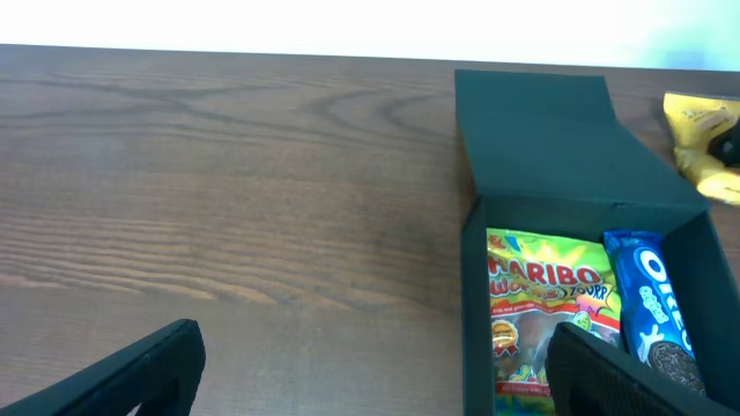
Q: From the jaws, how far left or right is the box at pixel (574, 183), in mm? Return JSON. Positive means right.
A: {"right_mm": 184}
Q: Left or right of the claw is the blue Oreo pack? Return JSON.
A: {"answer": "right"}
Q: Give me the range from the camera to the blue Oreo pack. (Unit: mm) Return JSON.
A: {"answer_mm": 307}
Q: what's the forward distance to the box from the fingertips along the gripper's pointing direction
(Unit: mm) Return JSON.
A: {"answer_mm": 246}
